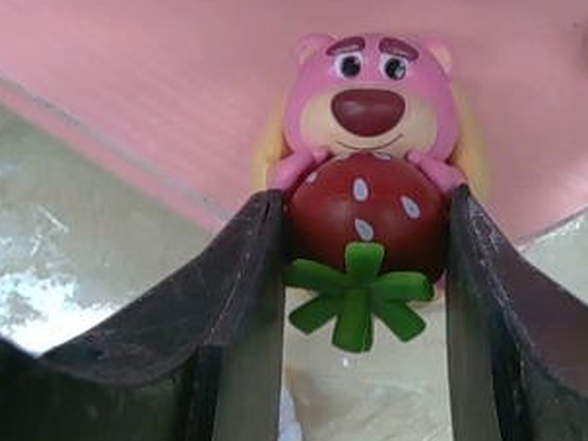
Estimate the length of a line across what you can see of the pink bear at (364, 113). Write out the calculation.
True size ≈ 3.6 cm
Edges: (285, 113), (463, 115)
Size in pixels = √((463 − 285)² + (115 − 113)²) = 178 px
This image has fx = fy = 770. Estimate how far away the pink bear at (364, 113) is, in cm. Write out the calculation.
Depth = focal length × true size / size in pixels = 770 × 3.6 / 178 = 15.6 cm
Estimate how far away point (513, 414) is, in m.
0.077
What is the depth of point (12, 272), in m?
0.367
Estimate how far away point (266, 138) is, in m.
0.163
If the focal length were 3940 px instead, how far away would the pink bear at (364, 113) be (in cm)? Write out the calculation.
Depth = focal length × true size / size in pixels = 3940 × 3.6 / 178 = 79.7 cm
